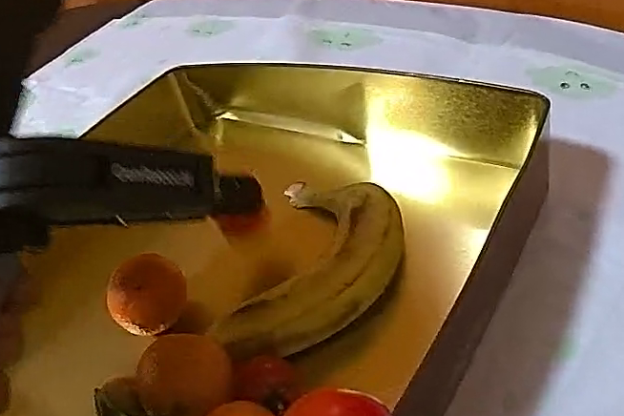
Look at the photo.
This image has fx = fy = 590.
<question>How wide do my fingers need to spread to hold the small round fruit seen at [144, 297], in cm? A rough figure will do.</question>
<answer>4cm</answer>
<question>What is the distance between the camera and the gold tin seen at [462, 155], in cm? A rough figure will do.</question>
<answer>33cm</answer>
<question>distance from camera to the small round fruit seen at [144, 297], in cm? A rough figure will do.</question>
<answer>27cm</answer>
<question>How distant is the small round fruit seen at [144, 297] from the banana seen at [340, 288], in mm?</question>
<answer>93mm</answer>
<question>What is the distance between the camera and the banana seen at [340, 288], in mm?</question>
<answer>248mm</answer>
